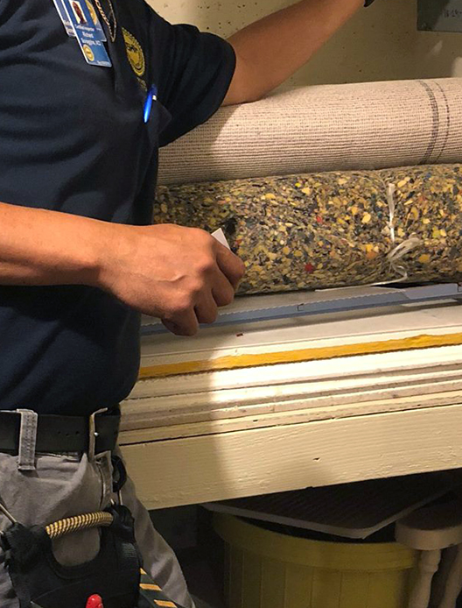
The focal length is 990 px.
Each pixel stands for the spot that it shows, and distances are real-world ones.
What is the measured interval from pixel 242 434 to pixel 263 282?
21 cm

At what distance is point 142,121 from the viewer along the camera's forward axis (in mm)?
1039

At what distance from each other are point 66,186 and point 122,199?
0.33 feet

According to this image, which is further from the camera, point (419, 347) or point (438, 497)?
point (438, 497)

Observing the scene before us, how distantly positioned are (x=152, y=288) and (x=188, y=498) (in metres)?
0.38

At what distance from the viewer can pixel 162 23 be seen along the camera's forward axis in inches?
50.6

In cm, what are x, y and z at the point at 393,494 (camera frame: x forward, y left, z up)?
(160, -26, -30)

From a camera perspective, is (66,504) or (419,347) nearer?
(66,504)

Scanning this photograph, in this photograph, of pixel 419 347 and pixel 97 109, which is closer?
pixel 97 109

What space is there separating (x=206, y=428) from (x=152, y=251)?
1.10 feet

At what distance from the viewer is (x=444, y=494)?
1.63 m

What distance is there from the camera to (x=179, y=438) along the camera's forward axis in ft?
3.79

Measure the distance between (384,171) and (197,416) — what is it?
0.45 metres

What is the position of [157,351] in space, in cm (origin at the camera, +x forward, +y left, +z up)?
(120, 9, -6)

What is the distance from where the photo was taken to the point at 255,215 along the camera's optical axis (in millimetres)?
1277

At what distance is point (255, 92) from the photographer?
4.60 feet

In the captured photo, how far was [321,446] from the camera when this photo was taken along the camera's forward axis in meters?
1.21

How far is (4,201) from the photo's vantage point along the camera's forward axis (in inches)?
34.9

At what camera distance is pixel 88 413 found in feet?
3.21

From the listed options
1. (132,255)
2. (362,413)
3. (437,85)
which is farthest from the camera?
(437,85)

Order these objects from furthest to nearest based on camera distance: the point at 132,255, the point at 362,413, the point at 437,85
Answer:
the point at 437,85 > the point at 362,413 > the point at 132,255

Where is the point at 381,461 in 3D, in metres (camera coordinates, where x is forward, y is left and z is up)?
(1.24, -0.19, -0.19)

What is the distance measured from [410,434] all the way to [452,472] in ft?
1.72
